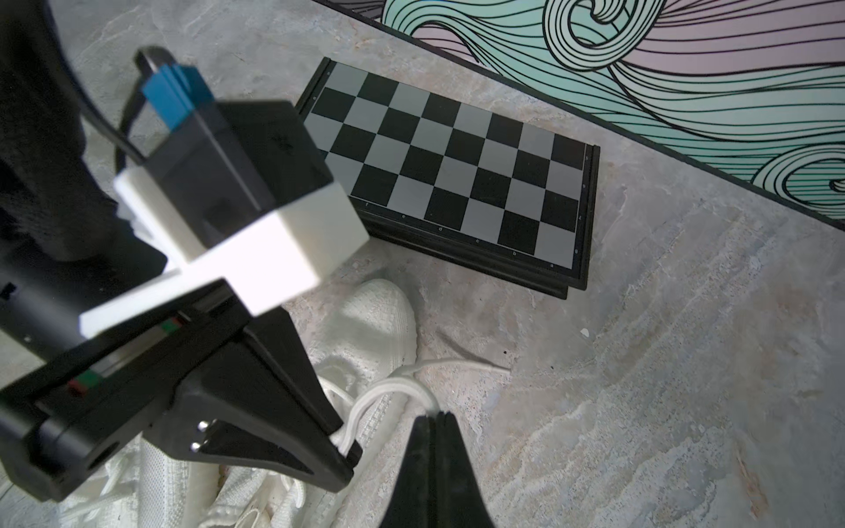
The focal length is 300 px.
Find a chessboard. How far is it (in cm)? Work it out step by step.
Location: (464, 184)
Edges: (423, 251), (471, 105)
Apparent size = √((471 - 423)² + (251 - 105)²) = 154 px
True size ≈ 16.1 cm
Depth = focal length · true size / apparent size = 300 · 16.1 / 154 = 31.4 cm
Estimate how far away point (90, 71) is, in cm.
36.8
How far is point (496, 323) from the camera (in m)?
0.29
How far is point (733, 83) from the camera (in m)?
0.33
